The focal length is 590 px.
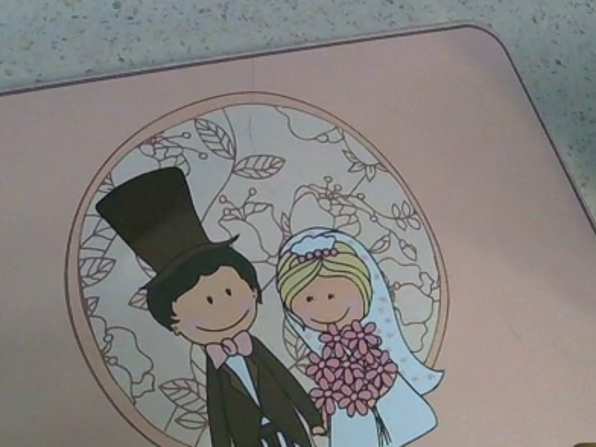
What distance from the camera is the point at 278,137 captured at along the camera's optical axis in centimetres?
19.4

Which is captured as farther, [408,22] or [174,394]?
[408,22]

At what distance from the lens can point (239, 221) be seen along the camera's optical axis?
0.588 ft

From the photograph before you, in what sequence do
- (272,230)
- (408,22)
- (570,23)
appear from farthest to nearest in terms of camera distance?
(570,23)
(408,22)
(272,230)

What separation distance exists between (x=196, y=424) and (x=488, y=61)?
6.78 inches

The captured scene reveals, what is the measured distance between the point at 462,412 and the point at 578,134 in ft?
0.778

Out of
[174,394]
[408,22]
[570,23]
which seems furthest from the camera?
[570,23]

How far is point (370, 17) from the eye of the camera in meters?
0.342

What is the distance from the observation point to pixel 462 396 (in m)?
0.181

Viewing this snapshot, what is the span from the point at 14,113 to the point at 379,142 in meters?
0.116

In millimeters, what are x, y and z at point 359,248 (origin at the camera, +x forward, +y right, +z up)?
(189, 19, -8)

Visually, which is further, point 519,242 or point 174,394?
point 519,242

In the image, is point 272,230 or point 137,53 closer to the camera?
point 272,230

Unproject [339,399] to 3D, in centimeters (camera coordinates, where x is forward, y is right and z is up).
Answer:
(16.9, 1.2, -5.1)

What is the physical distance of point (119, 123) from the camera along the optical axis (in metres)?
0.179

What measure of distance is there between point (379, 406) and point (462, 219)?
7.1 centimetres

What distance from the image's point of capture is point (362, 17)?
0.341 metres

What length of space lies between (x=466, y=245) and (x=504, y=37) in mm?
215

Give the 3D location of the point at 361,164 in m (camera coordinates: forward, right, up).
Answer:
(0.200, 0.021, 0.019)

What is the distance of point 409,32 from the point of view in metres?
0.228

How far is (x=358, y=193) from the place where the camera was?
0.196 m

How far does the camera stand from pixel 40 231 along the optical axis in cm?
16.0

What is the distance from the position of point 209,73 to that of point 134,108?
0.028 meters
